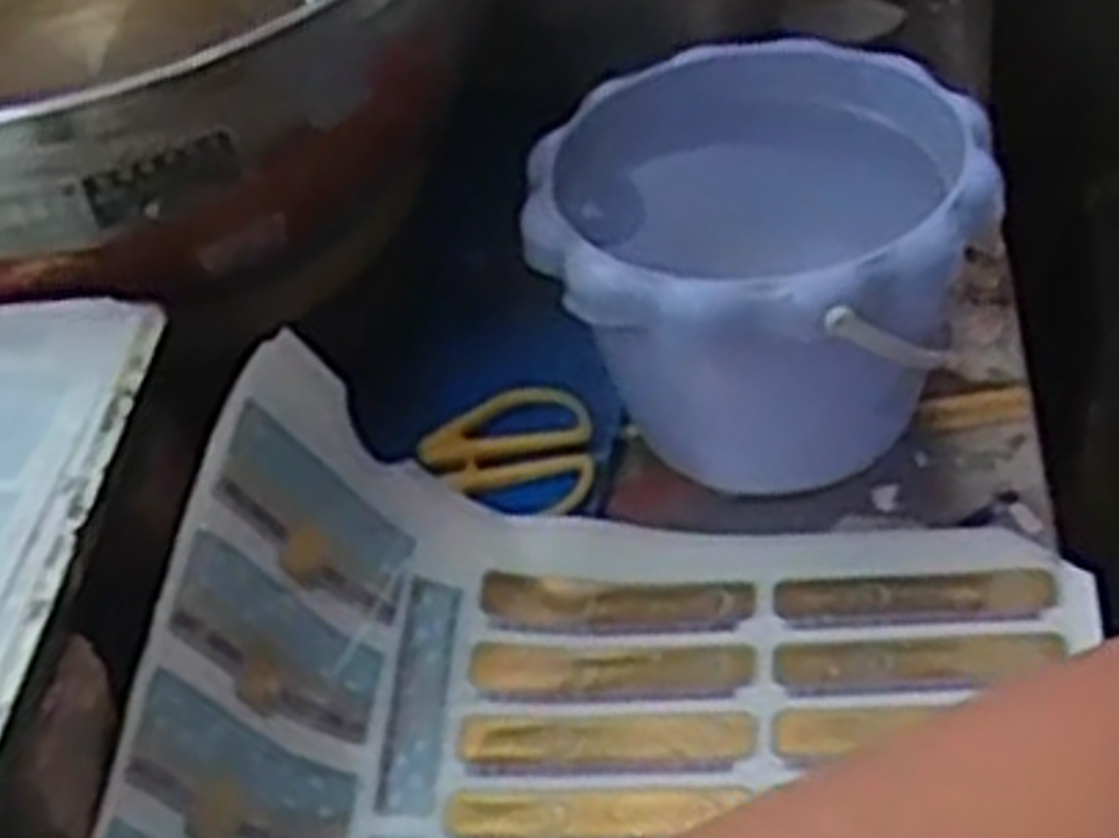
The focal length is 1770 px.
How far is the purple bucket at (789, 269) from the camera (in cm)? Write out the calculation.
Opposite edges: (520, 217), (1002, 217)
Physical span ~ 17.3 cm
Apparent span = 1002 - 520 = 482 px
Depth = focal length * physical span / apparent span = 1770 * 17.3 / 482 = 63.5 cm
